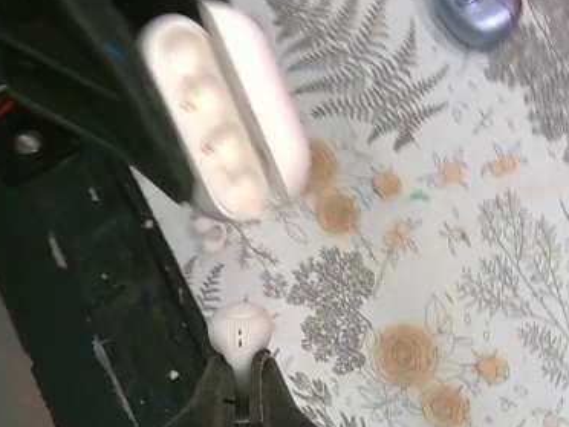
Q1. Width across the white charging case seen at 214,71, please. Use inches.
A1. About 1.4 in across.

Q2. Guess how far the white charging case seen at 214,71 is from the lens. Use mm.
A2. It's 189 mm away.

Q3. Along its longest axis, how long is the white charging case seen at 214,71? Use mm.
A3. Probably 60 mm.

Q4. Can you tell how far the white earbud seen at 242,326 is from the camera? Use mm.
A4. Its depth is about 141 mm.

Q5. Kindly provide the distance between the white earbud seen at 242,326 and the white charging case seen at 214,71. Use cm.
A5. Best guess: 9.1 cm.

